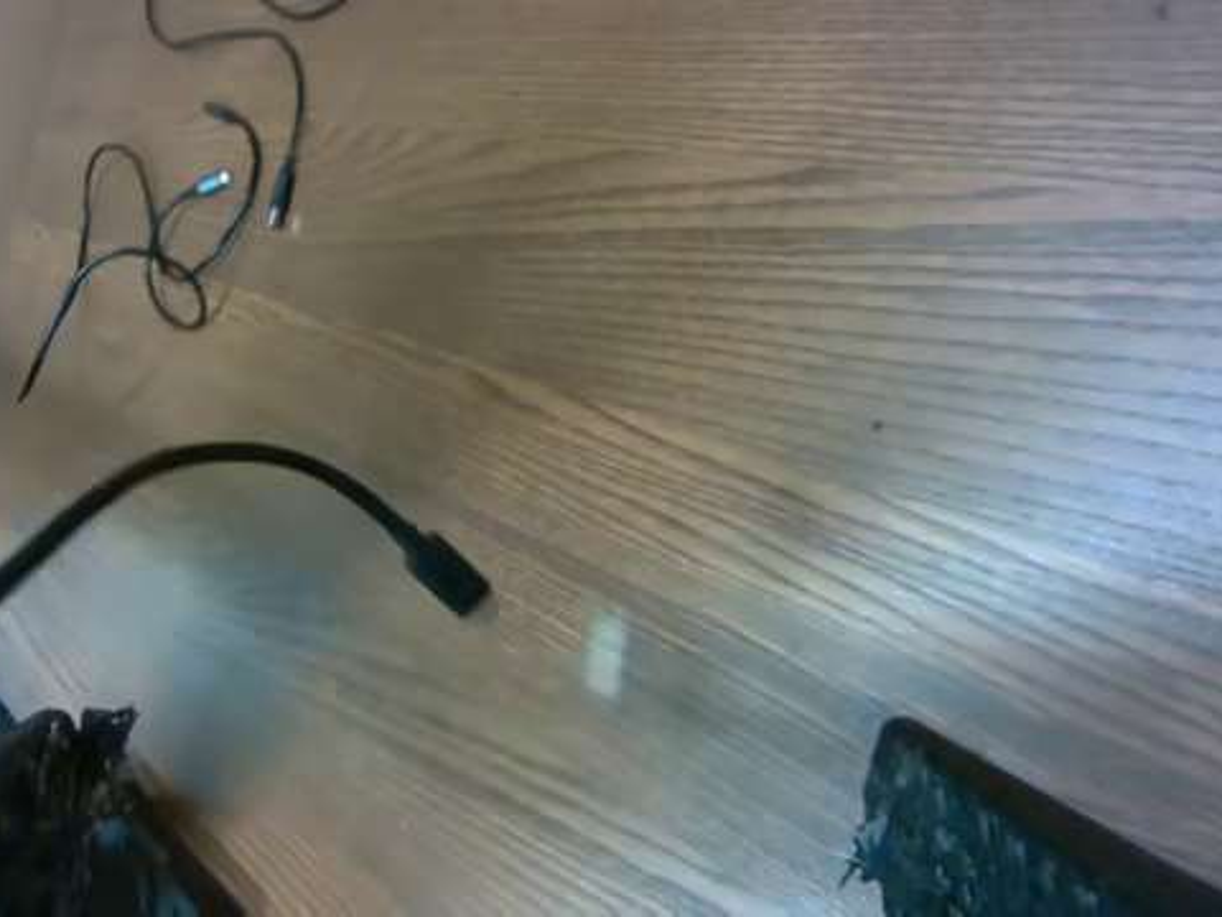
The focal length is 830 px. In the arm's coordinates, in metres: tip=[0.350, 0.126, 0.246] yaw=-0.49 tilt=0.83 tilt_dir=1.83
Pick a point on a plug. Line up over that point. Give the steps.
Plug: at (446, 584)
Going straight down, the gripper lands at: (913, 636)
Error right in the picture ≈ -0.225 m
Error up in the picture ≈ 0.016 m
Picture right, in the arm's axes = (cos(yaw), sin(yaw)) = (cos(-0.49), sin(-0.49)) = (0.882, -0.471)
Picture up, in the arm's axes = (-sin(yaw), cos(yaw)) = (0.471, 0.882)
Move = error right * picture right + error up * picture up = -0.225 * (0.882, -0.471) + 0.016 * (0.471, 0.882) = (-0.191, 0.120) m
Target = tip + move = (0.350, 0.126) + (-0.191, 0.120) = (0.159, 0.246) m
Length of the move = sqrt((-0.191)^2 + 0.120^2) = 0.226 m
Lined up already (within 0.02 m)? 0.226 >= 0.02, so no
